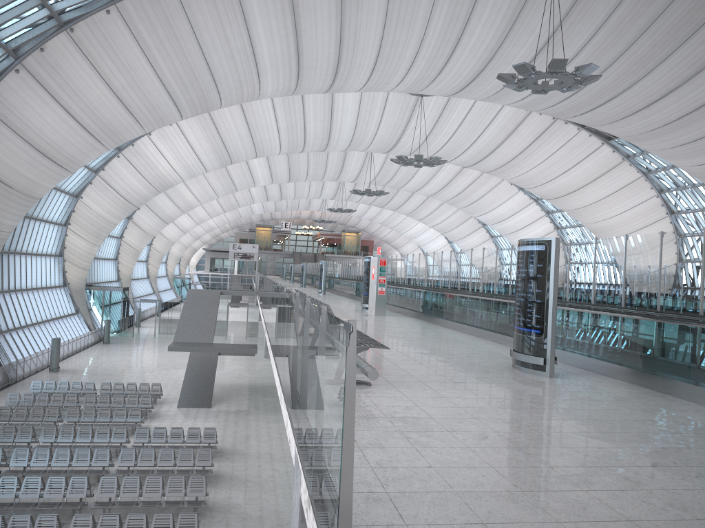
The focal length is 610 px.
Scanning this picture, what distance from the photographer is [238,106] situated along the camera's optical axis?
4261 centimetres

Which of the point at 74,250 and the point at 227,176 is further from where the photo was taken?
the point at 227,176

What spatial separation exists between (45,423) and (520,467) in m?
21.5

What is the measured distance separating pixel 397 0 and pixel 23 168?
18284 mm

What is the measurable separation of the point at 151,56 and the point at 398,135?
25.5 m

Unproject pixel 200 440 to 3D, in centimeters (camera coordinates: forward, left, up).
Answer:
(2004, 501, -580)

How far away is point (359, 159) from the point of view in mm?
64314

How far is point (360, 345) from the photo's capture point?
685 centimetres

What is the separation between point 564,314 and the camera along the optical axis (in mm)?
9997

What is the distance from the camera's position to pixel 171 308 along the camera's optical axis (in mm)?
51728

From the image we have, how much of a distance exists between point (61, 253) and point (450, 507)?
46662mm

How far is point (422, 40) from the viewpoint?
2872 cm

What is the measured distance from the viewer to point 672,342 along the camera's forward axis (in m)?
7.44

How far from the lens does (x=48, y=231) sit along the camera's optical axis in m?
41.3

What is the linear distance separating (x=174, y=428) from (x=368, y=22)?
18949 mm

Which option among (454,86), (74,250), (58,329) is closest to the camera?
(454,86)

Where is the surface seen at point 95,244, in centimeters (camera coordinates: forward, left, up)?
(4712, 1985, 151)

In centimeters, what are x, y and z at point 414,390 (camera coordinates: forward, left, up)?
(673, -69, -140)

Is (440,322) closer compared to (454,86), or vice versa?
(440,322)

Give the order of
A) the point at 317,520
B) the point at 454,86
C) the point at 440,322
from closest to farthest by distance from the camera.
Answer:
1. the point at 317,520
2. the point at 440,322
3. the point at 454,86

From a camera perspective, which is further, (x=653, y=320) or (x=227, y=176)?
(x=227, y=176)

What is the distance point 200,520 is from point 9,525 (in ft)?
13.9

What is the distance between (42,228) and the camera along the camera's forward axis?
3948 centimetres
